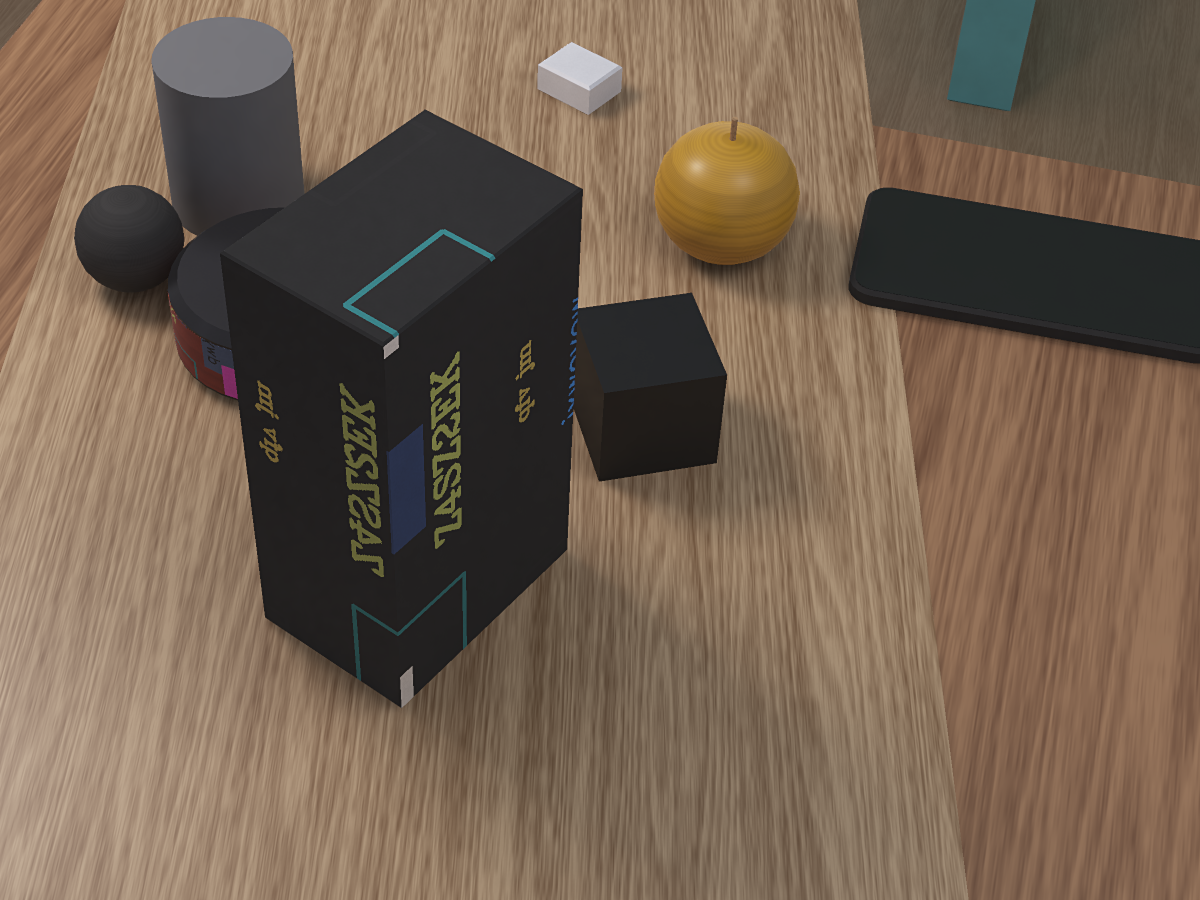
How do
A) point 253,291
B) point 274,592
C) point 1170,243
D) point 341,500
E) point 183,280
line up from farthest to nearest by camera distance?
point 1170,243, point 183,280, point 274,592, point 341,500, point 253,291

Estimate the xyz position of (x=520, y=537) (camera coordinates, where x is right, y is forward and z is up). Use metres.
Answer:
(-0.027, 0.680, -0.030)

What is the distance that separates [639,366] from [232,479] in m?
0.156

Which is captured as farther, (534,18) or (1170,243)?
(534,18)

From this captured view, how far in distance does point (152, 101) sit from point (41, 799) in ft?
1.229

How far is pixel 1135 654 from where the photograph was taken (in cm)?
69.7

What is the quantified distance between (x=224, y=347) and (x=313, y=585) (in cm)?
12.8

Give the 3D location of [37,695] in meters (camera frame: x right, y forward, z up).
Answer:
(-0.187, 0.664, -0.082)

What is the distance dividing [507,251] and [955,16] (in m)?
1.830

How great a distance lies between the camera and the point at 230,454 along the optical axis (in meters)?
0.745

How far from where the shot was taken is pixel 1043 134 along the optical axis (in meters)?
2.148

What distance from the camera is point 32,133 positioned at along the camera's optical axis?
87.8cm

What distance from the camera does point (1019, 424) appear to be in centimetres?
77.5

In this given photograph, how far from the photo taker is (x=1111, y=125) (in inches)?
85.24

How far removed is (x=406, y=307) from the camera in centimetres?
55.9

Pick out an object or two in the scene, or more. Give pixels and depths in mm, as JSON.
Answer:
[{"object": "cylinder", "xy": [227, 119], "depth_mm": 786}, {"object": "block", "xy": [648, 386], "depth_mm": 713}]

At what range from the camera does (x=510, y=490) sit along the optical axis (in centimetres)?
65.6

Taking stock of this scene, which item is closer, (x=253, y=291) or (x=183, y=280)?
(x=253, y=291)
